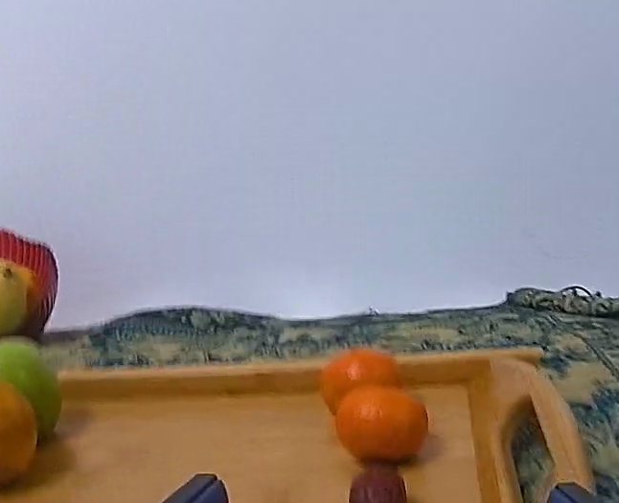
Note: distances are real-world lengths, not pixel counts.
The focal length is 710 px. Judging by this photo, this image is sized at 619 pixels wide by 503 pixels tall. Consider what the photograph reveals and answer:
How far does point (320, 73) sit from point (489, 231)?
0.25 metres

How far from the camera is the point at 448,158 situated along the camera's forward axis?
2.424 ft

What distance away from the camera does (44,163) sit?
819mm

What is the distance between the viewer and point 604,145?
2.324 feet

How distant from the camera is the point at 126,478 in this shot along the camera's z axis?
31.6 cm

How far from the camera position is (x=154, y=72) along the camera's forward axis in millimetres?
781

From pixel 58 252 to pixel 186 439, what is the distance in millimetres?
543

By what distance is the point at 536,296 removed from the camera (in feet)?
2.09

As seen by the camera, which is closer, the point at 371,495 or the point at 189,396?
the point at 371,495

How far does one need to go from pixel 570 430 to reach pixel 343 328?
37.4cm

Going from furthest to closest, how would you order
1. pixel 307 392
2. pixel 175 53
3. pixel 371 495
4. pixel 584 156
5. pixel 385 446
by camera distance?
1. pixel 175 53
2. pixel 584 156
3. pixel 307 392
4. pixel 385 446
5. pixel 371 495

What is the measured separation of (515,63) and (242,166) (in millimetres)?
312

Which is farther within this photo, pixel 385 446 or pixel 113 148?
pixel 113 148

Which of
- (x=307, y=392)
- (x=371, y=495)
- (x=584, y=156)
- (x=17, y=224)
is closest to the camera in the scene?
(x=371, y=495)

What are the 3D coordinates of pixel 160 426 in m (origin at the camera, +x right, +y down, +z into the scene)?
(-0.082, 0.093, 0.373)

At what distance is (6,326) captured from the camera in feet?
1.90

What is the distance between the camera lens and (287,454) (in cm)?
32.6

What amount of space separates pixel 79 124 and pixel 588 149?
573 millimetres

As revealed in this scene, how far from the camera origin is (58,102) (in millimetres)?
806

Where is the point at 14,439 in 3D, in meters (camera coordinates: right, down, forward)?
(-0.139, 0.084, 0.305)

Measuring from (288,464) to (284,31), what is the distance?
1.801 ft

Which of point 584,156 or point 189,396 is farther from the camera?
point 584,156

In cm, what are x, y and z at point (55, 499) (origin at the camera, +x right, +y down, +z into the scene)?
(-11.9, 11.0, 30.0)
